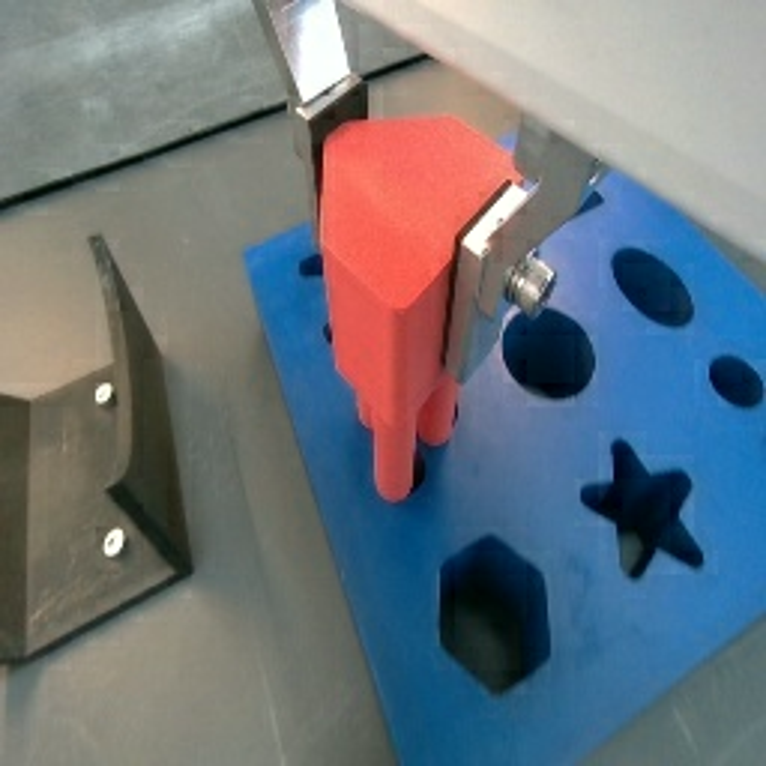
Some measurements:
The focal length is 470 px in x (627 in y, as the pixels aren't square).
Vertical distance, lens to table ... 8.9 inches.
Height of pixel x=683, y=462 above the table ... 1.9 inches.
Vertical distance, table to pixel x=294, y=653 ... 0.0 inches.
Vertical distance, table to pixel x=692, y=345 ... 1.9 inches.
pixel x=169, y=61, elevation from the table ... 1.6 inches.
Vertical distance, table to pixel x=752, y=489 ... 2.0 inches.
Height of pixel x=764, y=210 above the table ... 7.3 inches.
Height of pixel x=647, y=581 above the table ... 2.0 inches.
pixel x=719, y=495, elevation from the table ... 2.0 inches.
